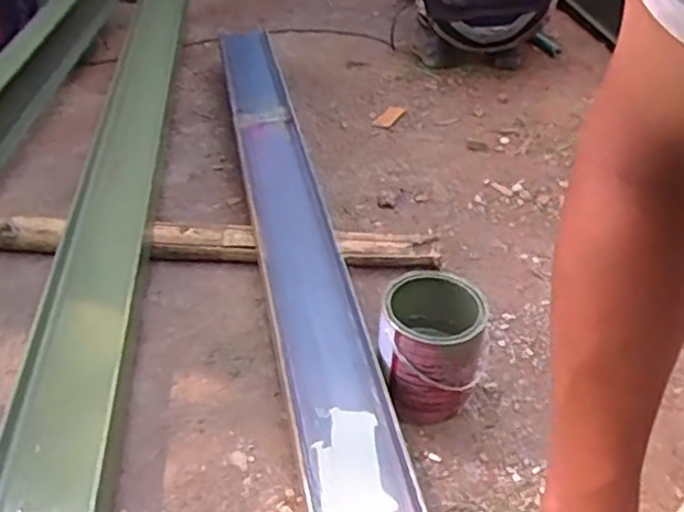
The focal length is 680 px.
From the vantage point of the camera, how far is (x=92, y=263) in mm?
1238

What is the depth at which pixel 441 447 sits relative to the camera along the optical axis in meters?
1.08

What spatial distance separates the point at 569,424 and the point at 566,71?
205.6 cm

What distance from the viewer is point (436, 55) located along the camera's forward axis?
7.633ft

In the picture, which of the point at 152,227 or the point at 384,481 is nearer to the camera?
the point at 384,481

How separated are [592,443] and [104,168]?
3.790 feet

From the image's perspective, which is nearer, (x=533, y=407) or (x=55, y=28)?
(x=533, y=407)

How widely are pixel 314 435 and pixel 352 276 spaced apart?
45.2cm

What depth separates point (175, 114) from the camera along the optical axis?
78.01 inches

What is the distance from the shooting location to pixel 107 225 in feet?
4.26

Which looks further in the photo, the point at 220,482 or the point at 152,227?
the point at 152,227

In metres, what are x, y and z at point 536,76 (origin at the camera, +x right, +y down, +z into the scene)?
(0.642, -0.591, 2.234)

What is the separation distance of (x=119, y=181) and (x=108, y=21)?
4.796 feet

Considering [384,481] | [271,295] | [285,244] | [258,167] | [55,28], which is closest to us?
[384,481]

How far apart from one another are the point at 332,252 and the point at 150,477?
0.57 metres

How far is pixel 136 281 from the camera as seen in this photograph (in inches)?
52.07

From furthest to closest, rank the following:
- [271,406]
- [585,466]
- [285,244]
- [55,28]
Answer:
[55,28], [285,244], [271,406], [585,466]

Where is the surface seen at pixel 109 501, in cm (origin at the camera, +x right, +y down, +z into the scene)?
(-34.7, 36.7, 101.3)

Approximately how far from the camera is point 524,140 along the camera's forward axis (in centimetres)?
187.6

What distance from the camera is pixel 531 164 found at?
1.79 metres

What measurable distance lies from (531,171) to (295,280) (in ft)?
2.59

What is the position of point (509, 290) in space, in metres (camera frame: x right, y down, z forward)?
(0.337, 0.070, 1.369)

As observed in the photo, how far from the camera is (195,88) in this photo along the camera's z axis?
2.14 metres
